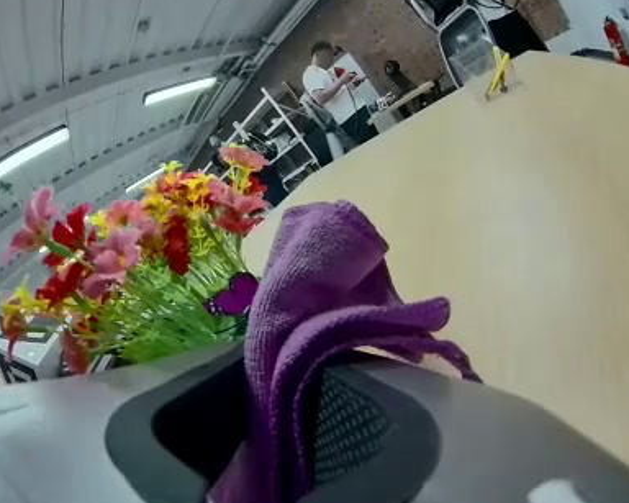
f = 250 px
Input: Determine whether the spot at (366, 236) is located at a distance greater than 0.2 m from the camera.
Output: No
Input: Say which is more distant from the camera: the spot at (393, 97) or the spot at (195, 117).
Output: The spot at (195, 117)
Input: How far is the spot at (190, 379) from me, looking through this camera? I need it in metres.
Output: 0.08 m
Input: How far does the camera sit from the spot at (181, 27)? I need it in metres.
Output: 1.90 m
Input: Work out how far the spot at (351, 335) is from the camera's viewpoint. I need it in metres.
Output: 0.09 m
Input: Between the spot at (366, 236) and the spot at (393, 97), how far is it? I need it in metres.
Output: 2.39 m
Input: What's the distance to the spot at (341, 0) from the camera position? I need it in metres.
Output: 2.48 m
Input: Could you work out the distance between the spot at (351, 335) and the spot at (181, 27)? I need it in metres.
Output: 3.52 m
